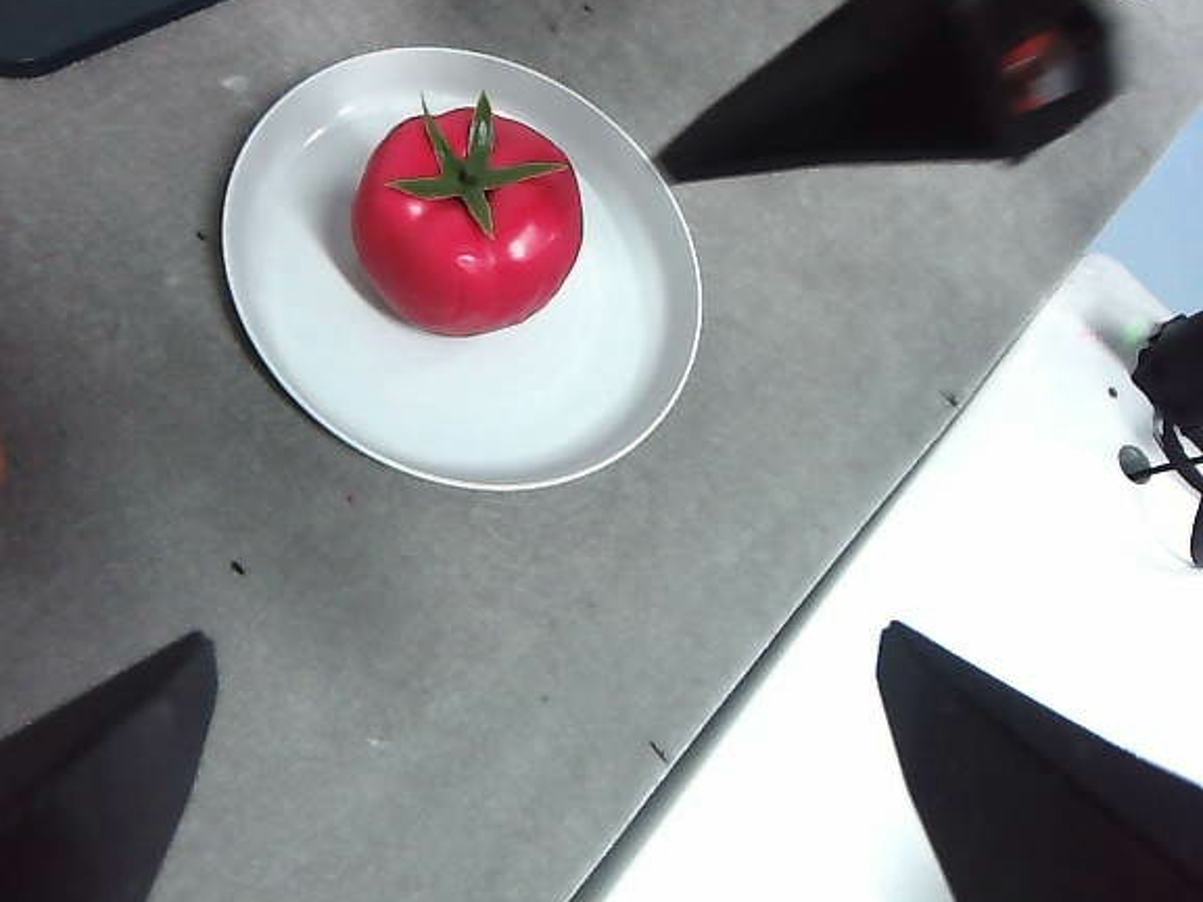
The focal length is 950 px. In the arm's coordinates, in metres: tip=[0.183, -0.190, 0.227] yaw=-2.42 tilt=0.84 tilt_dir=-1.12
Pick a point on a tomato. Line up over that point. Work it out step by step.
Tomato: at (468, 222)
Going straight down, the gripper lands at: (370, 785)
Gap right in the picture ≈ 0.009 m
Gap up in the picture ≈ 0.165 m
Picture right, in the arm's axes = (cos(yaw), sin(yaw)) = (cos(-2.42), sin(-2.42)) = (-0.751, -0.661)
Picture up, in the arm's axes = (-sin(yaw), cos(yaw)) = (0.661, -0.751)
Move = gap right * picture right + gap up * picture up = 0.009 * (-0.751, -0.661) + 0.165 * (0.661, -0.751) = (0.102, -0.130) m
Goal = tip + move = (0.183, -0.190) + (0.102, -0.130) = (0.285, -0.320) m
Length of the move = sqrt(0.102^2 + (-0.130)^2) = 0.165 m
Already lined up (within 0.02 m)? 0.165 >= 0.02, so no
